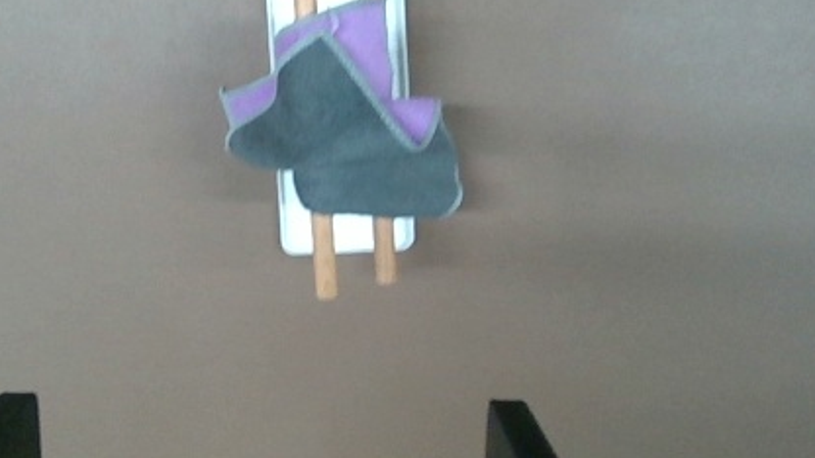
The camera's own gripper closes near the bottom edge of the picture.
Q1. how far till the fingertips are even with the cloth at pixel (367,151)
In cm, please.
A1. 30.3 cm

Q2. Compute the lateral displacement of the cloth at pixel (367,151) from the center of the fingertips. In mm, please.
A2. 42 mm to the right

